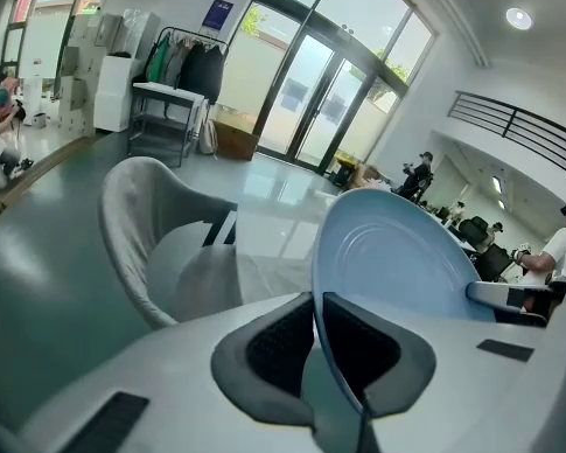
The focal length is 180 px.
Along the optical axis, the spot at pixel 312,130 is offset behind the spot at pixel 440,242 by 2.88 m.
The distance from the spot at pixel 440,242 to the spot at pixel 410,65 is 4.76 m.
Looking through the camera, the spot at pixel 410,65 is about 2.26 m away.
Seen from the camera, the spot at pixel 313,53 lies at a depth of 2.14 m.
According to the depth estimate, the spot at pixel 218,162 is 2.27 m from the camera.
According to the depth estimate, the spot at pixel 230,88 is 2.36 m from the camera.
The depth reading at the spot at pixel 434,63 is 1.95 m.
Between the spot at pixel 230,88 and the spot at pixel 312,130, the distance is 1.64 m.
